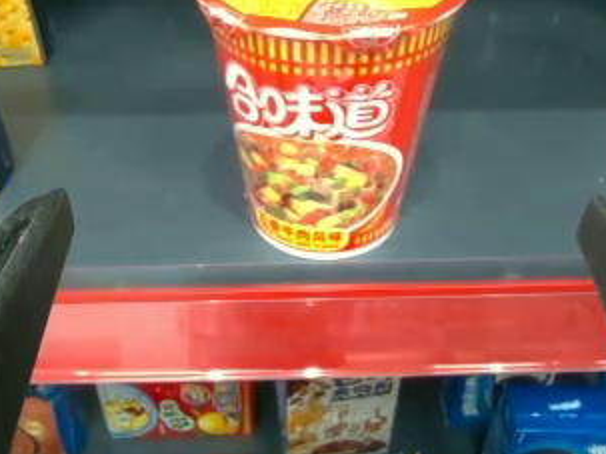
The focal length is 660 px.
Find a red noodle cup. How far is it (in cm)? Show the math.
Location: (331, 95)
Edge pixels: (221, 56), (423, 123)
Span in pixels = sqrt((423 - 221)^2 + (123 - 56)^2) = 213 px
Real span ≈ 7.1 cm
Depth = focal length * real span / span in pixels = 660 * 7.1 / 213 = 22.0 cm
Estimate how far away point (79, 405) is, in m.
0.602
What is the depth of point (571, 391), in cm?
51.7
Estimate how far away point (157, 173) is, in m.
0.300
